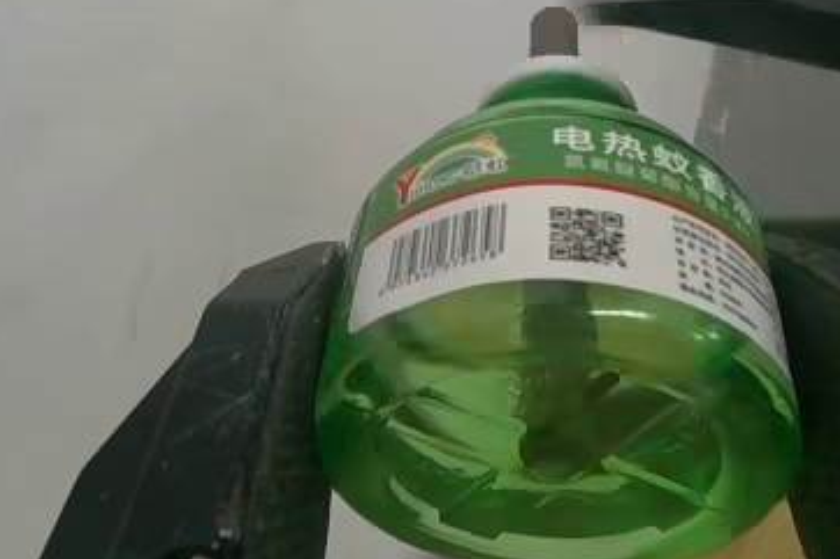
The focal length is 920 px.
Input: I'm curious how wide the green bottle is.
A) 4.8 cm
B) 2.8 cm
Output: A) 4.8 cm
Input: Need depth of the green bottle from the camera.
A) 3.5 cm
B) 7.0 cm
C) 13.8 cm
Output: B) 7.0 cm
